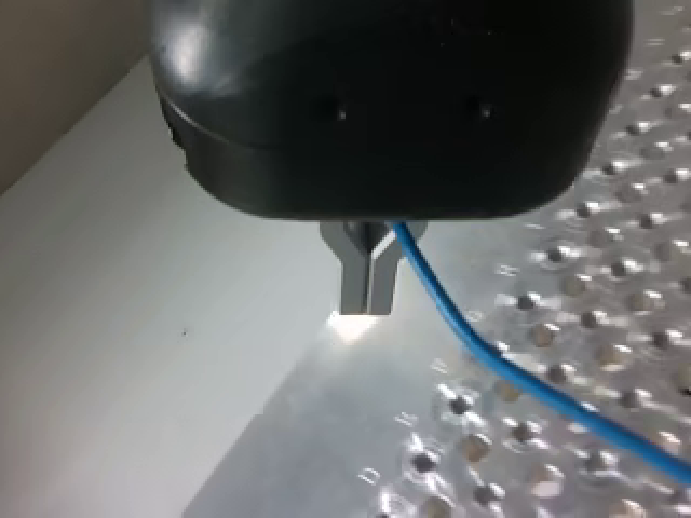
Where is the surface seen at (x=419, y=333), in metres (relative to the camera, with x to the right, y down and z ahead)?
(0.024, 0.024, 0.215)

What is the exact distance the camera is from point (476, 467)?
0.585 feet

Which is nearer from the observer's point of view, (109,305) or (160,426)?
(160,426)

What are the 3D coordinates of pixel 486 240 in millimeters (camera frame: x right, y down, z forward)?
(49, -6, 230)

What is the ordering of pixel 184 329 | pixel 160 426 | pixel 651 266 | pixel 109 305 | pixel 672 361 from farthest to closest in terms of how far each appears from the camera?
pixel 109 305 → pixel 184 329 → pixel 160 426 → pixel 651 266 → pixel 672 361

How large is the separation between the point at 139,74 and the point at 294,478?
230.0 centimetres

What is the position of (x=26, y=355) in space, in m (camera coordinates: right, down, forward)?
(-0.716, 0.216, 1.442)

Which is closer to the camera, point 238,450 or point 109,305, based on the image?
point 238,450

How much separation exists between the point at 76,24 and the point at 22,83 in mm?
269

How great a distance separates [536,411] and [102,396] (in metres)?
1.216

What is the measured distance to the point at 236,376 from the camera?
1.150 metres

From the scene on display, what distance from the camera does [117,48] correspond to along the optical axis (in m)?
2.264

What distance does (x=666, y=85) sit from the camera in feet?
0.808

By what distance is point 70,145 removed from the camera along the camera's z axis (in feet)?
6.959

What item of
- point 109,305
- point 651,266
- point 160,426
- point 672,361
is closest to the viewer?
point 672,361

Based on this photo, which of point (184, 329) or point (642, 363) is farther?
point (184, 329)

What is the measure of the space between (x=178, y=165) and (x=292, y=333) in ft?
2.587

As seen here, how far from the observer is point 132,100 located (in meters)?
2.156

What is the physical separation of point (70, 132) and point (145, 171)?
569mm

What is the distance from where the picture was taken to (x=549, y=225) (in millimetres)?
224

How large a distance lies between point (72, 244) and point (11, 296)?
0.196 meters

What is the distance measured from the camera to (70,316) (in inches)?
58.17

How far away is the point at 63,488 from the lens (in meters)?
1.132
